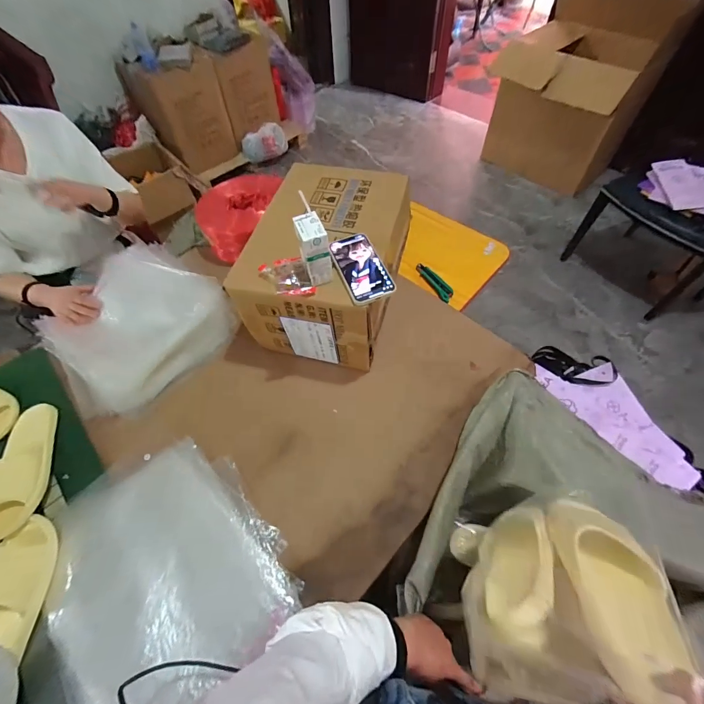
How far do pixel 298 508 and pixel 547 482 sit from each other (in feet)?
1.487

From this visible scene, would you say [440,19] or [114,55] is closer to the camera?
[114,55]

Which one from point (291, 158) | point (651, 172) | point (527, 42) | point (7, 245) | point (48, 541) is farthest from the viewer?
point (291, 158)

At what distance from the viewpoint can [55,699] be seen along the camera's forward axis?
508 millimetres

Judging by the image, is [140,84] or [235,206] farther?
[140,84]

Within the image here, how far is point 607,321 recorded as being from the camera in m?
1.467

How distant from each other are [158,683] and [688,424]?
67.49 inches

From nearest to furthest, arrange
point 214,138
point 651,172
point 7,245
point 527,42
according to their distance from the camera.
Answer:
point 7,245
point 651,172
point 527,42
point 214,138

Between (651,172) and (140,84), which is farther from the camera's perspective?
(140,84)

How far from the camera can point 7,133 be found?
83.7cm

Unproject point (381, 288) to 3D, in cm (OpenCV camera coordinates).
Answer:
(5.1, -11.1, 60.6)

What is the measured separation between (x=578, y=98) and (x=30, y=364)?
219.1 cm

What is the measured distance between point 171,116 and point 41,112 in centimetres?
107.6

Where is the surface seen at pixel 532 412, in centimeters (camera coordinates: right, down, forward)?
(33.7, 11.2, 65.3)

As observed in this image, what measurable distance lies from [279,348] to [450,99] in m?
2.422

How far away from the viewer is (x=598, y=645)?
1.208 feet

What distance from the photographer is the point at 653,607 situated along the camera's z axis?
38.5 cm

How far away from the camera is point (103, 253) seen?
1.053m

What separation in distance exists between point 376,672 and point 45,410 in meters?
0.783

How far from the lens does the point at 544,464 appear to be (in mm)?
606

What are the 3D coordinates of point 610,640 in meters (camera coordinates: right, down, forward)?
(0.269, 0.300, 0.363)

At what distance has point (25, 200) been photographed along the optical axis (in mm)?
917

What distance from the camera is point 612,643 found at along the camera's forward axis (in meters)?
0.361
